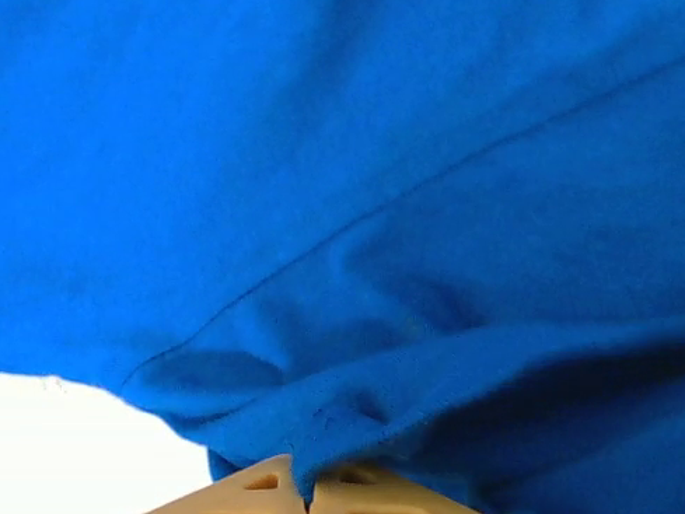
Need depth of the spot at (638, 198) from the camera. About 11.1 centimeters from the camera.
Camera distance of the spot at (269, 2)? It's about 13.6 centimeters away.
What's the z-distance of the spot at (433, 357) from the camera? It's roughly 11.5 centimeters from the lens.
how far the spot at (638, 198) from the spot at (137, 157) Roughly 12.5 centimeters in a straight line.
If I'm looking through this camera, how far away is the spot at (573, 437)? I'd estimate 10.5 centimeters.
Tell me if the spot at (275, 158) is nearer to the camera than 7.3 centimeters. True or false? False.
